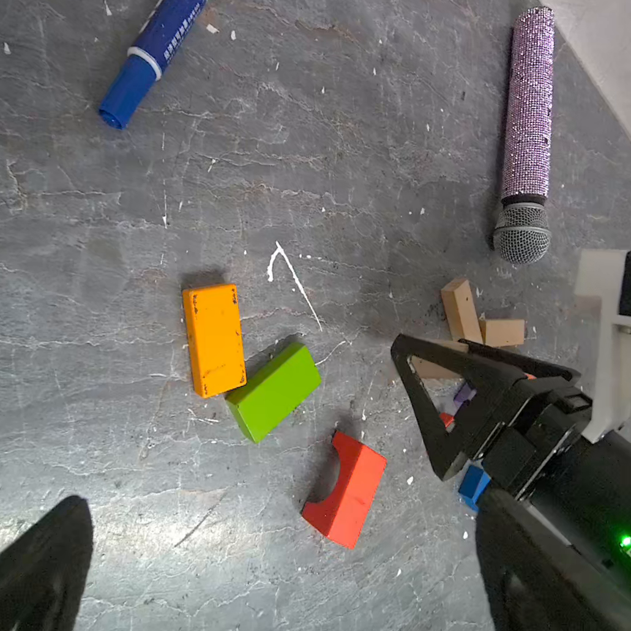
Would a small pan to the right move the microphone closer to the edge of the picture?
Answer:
no
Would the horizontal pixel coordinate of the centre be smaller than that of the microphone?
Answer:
yes
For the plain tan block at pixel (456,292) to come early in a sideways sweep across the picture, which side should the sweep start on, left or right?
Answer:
right
